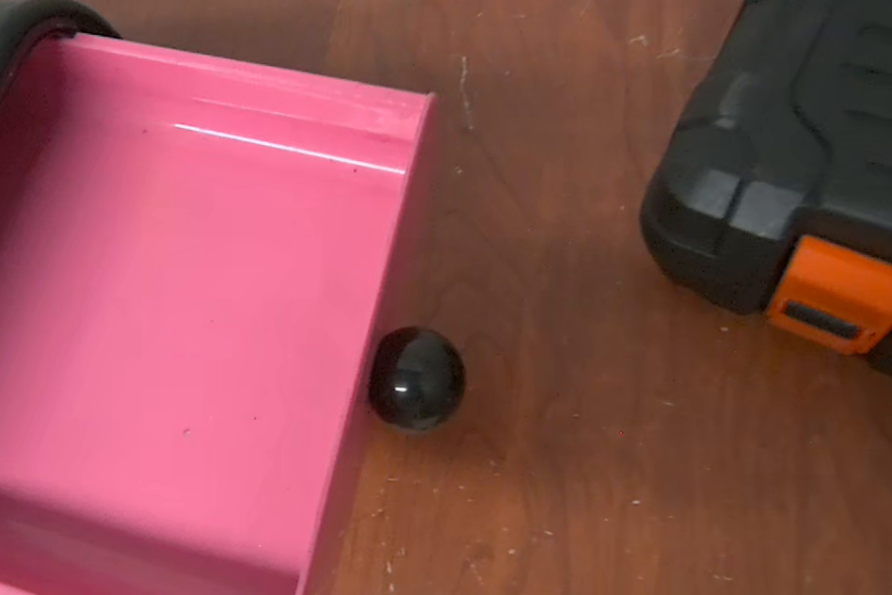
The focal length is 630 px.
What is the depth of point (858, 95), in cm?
21.3
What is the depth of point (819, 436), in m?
0.250
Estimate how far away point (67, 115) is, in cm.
23.7
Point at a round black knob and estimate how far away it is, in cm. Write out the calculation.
Position in the image: (416, 372)
Opposite edges: (372, 368), (463, 391)
Span in pixels = sqrt((463 - 372)**2 + (391 - 368)**2) = 94 px
Physical span ~ 2.7 cm
Depth = focal length * physical span / span in pixels = 630 * 2.7 / 94 = 18.1 cm
